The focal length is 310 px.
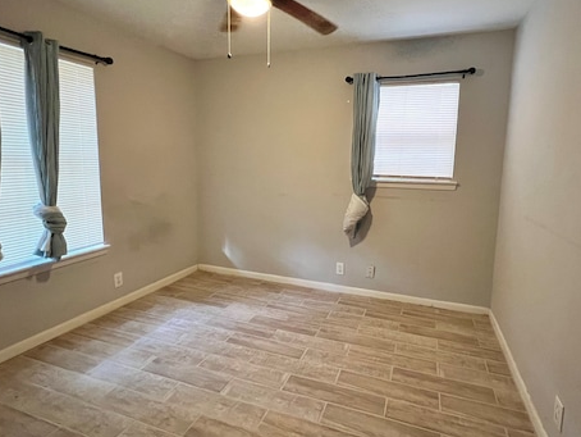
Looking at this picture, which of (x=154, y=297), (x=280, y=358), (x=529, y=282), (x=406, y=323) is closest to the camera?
(x=529, y=282)

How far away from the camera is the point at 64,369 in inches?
86.5

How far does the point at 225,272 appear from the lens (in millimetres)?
3906

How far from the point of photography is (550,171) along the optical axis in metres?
1.59

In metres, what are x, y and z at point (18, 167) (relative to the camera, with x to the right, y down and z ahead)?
(-1.84, -0.37, 2.21)

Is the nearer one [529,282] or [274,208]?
[529,282]

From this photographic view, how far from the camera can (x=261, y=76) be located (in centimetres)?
326

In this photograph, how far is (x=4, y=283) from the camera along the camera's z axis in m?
2.22

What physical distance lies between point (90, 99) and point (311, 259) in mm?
2510

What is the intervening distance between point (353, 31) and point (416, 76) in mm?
693

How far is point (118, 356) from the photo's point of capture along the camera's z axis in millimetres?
2329

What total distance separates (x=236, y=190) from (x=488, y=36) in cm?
288

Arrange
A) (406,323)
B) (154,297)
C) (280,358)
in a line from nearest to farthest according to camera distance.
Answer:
(280,358), (406,323), (154,297)

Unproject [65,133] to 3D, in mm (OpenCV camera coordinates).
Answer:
(-1721, -674, 2462)

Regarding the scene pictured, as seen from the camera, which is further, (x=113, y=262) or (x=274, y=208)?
(x=274, y=208)

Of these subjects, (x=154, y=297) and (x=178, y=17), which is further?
(x=154, y=297)

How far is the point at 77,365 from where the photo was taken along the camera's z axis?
223 centimetres

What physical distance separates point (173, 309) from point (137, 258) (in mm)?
641

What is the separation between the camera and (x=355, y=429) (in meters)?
1.68

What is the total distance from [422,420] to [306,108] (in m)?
2.71

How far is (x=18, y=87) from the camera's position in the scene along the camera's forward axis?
6.99ft

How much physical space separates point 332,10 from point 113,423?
2.92 metres

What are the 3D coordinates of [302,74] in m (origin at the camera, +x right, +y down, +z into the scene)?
(0.14, -1.50, 3.08)
